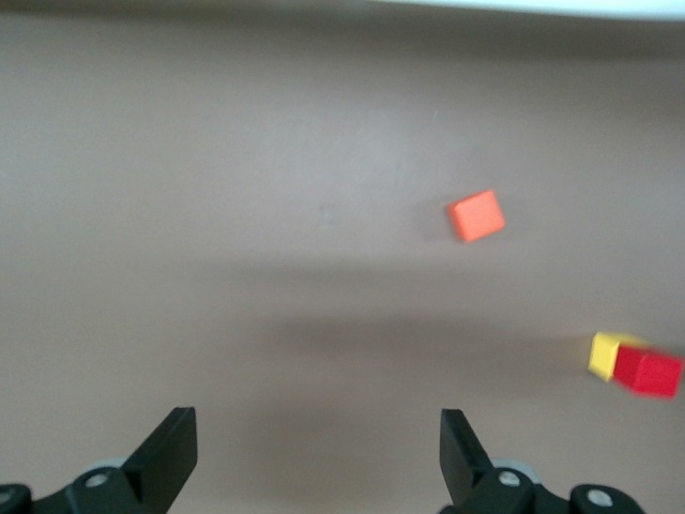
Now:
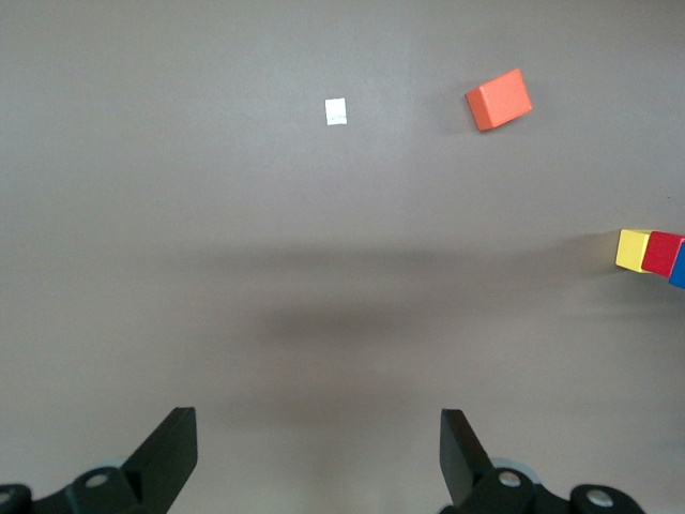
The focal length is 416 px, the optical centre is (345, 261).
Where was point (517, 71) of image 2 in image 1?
[491, 192]
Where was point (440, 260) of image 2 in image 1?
[418, 353]
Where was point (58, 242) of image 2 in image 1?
[74, 314]
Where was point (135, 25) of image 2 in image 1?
[159, 136]
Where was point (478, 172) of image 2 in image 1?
[456, 276]
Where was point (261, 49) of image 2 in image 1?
[265, 161]
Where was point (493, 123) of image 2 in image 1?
[469, 235]
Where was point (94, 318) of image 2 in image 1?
[99, 384]
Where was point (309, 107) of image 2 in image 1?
[304, 211]
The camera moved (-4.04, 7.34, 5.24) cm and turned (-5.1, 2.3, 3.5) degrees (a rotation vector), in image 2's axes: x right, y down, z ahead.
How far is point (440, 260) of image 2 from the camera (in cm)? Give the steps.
In image 1: (418, 353)
Lens distortion: small
Without the rotation = (418, 353) rotated by (5.1, -2.3, -3.5) degrees = (404, 310)
Parallax in y = 310 - 260 = 50 px
Pixels from centre = 310 - 261 = 49 px
Depth = (focal length * move down - pixels from centre * move ahead) / parallax = (416 * 7.34 - 49 * 5.24) / 50 = (3053.44 - 256.76) / 50 = 2796.68 / 50 = 55.9 cm
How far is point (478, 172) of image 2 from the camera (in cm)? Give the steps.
In image 1: (456, 276)
Lens distortion: small
Without the rotation = (456, 276) rotated by (5.1, -2.3, -3.5) degrees = (438, 233)
Parallax in y = 233 - 172 = 61 px
Pixels from centre = 233 - 261 = -28 px
Depth = (focal length * move down - pixels from centre * move ahead) / parallax = (416 * 7.34 - (-28) * 5.24) / 61 = (3053.44 - (-146.72)) / 61 = 3200.16 / 61 = 52.5 cm
